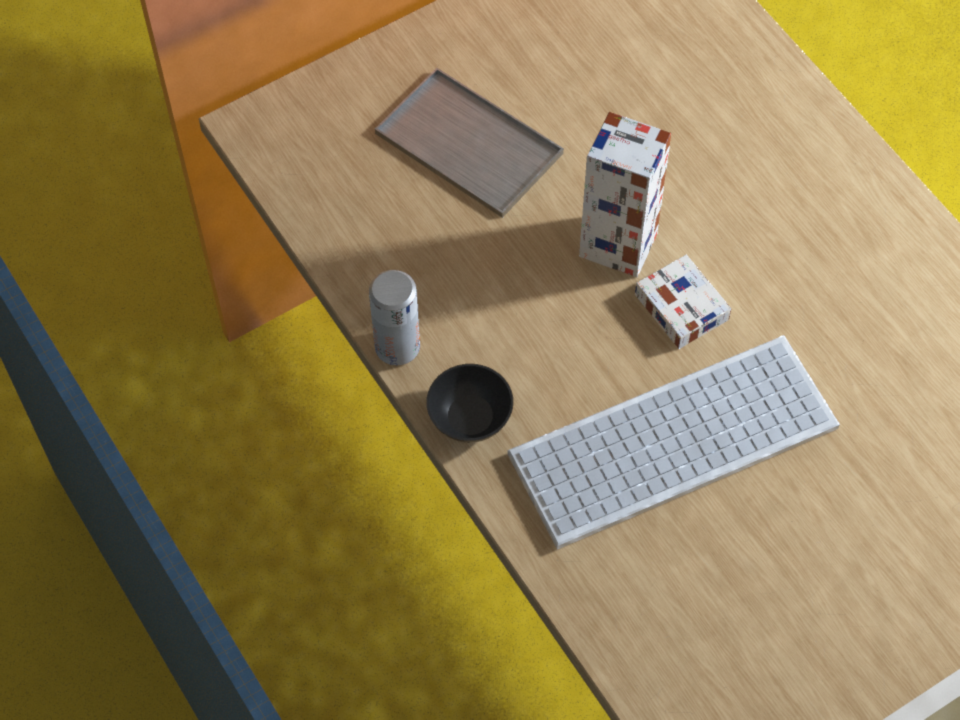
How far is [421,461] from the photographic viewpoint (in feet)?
9.428

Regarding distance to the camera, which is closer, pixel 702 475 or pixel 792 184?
pixel 702 475

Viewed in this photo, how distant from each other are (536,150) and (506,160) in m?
0.040

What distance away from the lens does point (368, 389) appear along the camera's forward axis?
2935 mm

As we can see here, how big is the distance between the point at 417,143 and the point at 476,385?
0.358m

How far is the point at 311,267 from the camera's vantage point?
2.262 metres

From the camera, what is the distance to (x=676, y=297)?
2.206 m

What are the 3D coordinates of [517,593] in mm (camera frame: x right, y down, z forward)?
(55, 345, 2767)

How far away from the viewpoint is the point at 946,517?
82.52 inches

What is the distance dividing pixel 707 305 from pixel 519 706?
0.768 m

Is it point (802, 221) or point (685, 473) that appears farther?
point (802, 221)

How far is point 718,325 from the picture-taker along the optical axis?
2216mm

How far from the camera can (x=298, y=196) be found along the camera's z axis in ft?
7.586

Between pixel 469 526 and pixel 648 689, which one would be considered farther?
pixel 469 526

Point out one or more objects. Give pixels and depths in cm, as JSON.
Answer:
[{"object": "bowl", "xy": [469, 402], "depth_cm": 216.6}, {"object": "tray", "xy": [469, 142], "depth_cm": 234.7}]

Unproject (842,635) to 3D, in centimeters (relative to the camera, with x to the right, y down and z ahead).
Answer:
(39.2, 29.8, 202.8)

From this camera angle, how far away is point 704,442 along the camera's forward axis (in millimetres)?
2124

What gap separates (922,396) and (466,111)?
66.9cm
